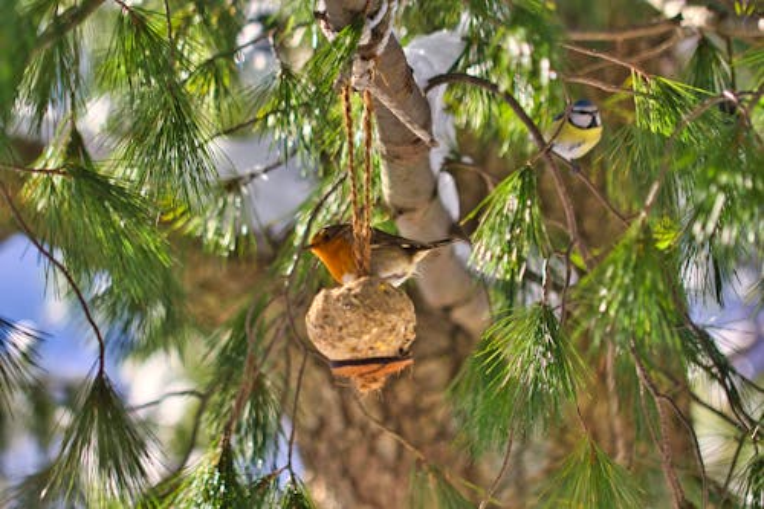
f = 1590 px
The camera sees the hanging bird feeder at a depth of five feet.
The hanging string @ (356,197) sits five feet from the camera.
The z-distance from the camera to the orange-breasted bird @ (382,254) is five feet.
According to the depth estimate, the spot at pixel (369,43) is four feet from the camera.
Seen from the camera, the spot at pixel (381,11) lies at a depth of four feet.
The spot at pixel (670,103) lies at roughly five feet from the camera.
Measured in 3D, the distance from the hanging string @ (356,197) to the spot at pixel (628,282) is one foot.
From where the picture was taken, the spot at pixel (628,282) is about four feet away.
